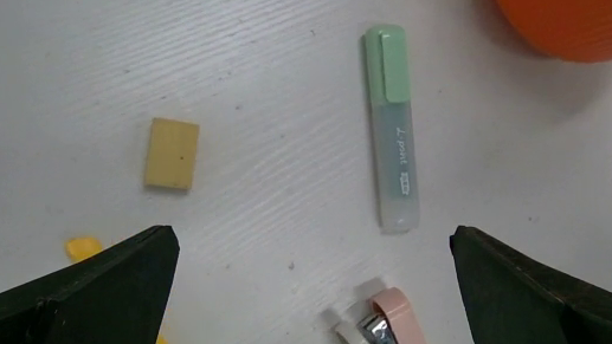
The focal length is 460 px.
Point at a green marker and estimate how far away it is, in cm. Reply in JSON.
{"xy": [393, 127], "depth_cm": 26.3}
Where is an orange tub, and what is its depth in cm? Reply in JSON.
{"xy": [554, 1], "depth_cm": 24.7}
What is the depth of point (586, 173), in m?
0.33
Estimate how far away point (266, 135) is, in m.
0.25
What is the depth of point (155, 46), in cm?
23.0
